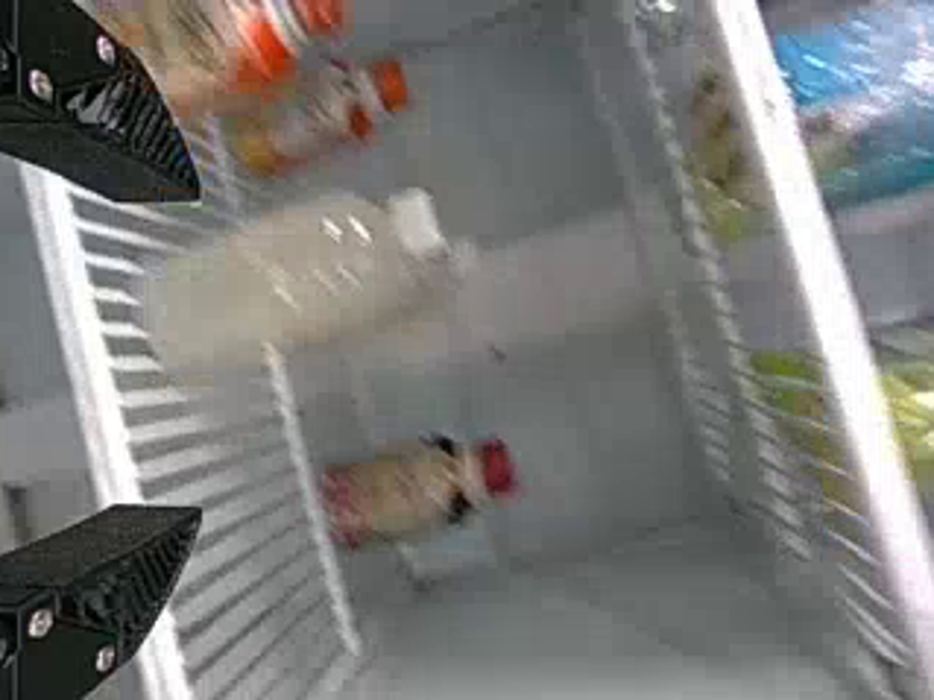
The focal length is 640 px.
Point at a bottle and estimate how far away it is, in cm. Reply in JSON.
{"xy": [332, 115], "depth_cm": 44.1}
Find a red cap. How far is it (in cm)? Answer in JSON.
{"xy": [493, 449], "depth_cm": 41.8}
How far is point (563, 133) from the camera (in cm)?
55.7
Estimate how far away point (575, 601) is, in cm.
44.1
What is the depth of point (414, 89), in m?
0.587
